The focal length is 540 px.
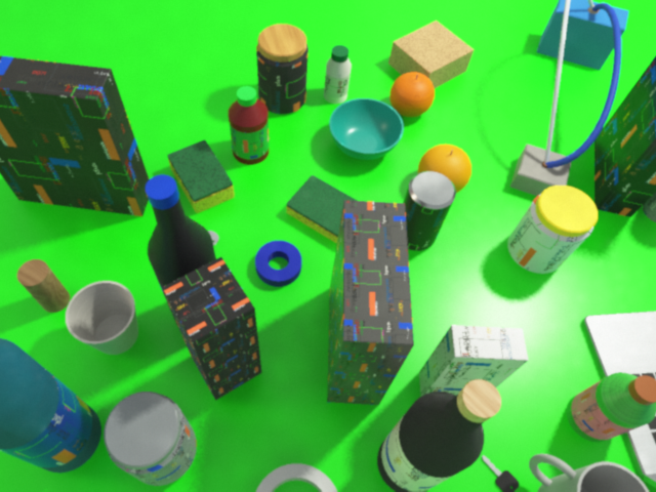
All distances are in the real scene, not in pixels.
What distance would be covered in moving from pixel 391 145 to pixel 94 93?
49.2cm

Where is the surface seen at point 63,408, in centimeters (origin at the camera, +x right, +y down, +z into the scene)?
(-28.2, 17.3, 55.9)

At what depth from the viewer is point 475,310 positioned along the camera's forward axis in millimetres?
812

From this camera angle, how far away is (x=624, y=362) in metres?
0.78

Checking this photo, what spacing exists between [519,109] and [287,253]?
53.7cm

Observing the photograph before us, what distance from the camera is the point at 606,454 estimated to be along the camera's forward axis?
0.72m

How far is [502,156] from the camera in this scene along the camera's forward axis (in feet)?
3.18

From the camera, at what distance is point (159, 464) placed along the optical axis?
0.57 metres

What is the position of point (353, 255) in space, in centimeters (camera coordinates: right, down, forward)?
(2.6, 1.0, 58.2)

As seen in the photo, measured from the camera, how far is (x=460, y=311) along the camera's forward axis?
2.656 ft

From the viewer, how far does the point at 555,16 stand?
1.04 meters

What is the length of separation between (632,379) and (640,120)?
0.40 metres

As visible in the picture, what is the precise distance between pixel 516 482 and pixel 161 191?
0.55m

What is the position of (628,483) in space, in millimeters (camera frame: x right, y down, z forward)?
(326, 258, 615)

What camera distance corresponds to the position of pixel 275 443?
69.3cm

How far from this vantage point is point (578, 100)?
1.05m

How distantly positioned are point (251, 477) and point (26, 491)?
276 mm

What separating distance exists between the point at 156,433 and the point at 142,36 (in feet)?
2.70
